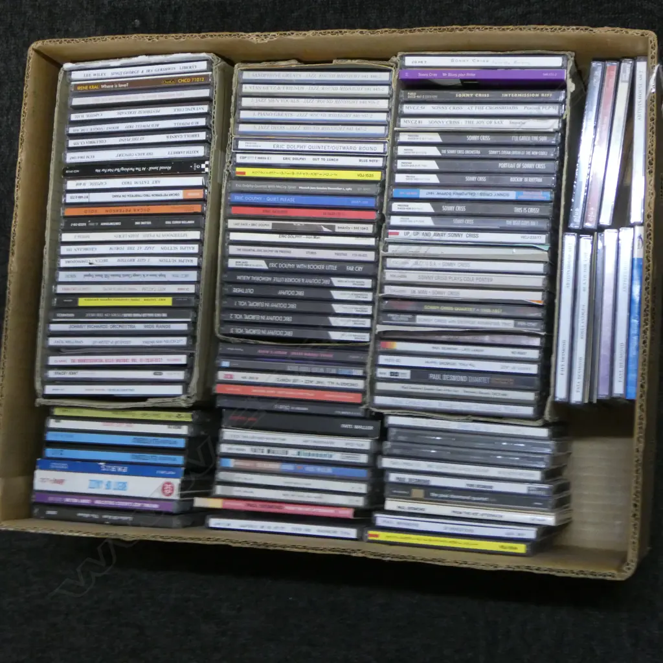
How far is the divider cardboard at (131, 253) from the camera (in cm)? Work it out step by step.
Endpoints: (142, 56), (120, 409)
Physical size ≈ 29.5 cm
Size in pixels = √((142 - 120)² + (409 - 56)²) = 354 px
Focal length ≈ 1560 px
Depth = focal length × physical size / size in pixels = 1560 × 29.5 / 354 = 130.0 cm
